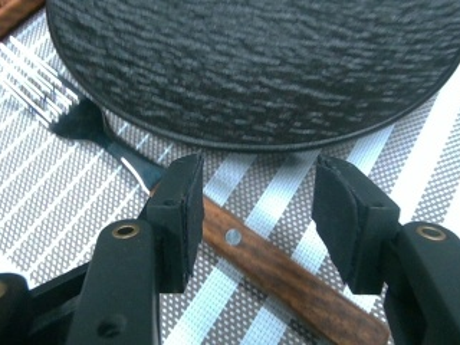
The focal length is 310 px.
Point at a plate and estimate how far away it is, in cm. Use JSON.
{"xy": [253, 65], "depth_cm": 14.9}
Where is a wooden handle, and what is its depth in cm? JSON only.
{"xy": [268, 259], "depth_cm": 12.0}
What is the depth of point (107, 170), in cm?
14.2
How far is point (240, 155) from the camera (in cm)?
14.3
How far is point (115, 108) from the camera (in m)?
0.12
